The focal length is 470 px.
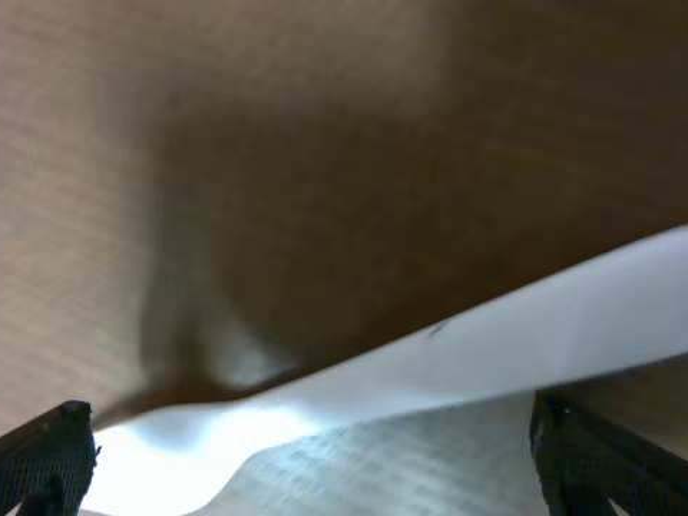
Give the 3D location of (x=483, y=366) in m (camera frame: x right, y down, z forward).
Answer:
(0.028, 0.022, 0.096)

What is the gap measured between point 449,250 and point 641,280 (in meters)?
0.03

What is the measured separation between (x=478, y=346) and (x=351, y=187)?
0.133 feet

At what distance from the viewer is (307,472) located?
110 mm

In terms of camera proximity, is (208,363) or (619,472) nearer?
(619,472)

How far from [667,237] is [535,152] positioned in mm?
26

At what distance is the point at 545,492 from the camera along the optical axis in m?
0.10

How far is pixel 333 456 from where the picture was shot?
10.9 centimetres

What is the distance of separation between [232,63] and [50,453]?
80 millimetres

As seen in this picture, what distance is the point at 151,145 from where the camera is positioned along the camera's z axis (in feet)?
0.32

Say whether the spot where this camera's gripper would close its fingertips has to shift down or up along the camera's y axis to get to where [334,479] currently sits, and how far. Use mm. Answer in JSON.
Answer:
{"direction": "down", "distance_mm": 19}

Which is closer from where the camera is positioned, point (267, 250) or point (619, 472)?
point (619, 472)

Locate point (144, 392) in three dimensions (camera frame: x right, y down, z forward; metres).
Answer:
(-0.050, 0.033, 0.111)

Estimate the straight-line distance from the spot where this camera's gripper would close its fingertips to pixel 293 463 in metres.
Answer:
0.02

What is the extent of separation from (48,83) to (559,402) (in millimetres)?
126

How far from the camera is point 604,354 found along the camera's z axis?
0.293 ft

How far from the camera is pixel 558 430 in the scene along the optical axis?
0.09m

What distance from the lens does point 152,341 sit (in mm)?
108

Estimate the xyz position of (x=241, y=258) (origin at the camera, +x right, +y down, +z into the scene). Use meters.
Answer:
(-0.023, 0.000, 0.101)

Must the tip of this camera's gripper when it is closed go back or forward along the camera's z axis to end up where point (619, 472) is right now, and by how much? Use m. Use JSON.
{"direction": "back", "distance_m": 0.021}

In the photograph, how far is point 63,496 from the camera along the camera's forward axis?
0.262ft

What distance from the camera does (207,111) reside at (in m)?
0.10

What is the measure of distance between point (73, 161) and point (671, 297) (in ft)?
0.40

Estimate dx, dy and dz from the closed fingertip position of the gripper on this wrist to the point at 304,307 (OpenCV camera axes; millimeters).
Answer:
(0, -23, 7)

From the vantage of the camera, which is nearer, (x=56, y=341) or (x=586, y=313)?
(x=586, y=313)
